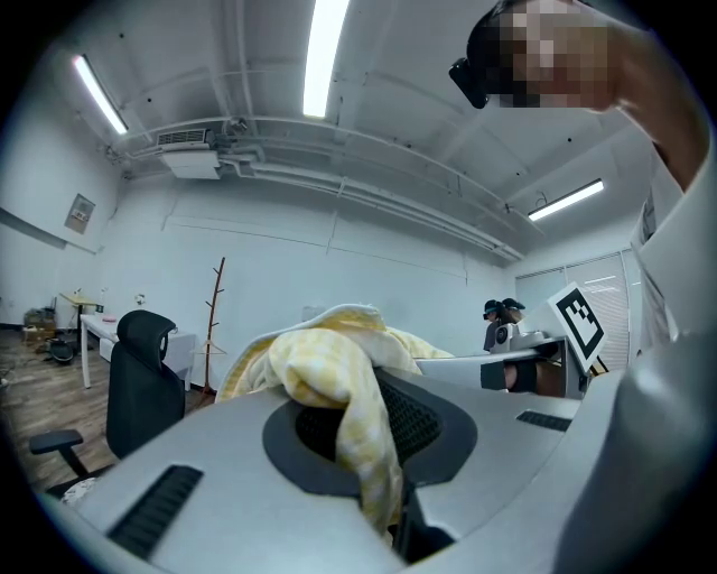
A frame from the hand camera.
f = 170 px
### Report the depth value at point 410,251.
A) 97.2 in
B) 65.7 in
A

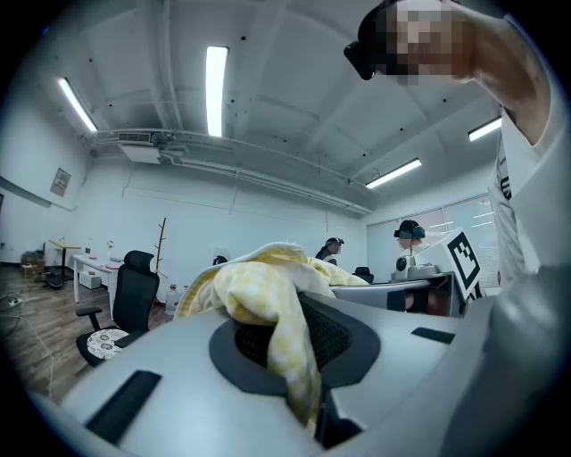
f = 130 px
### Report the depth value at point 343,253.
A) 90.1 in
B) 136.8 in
B

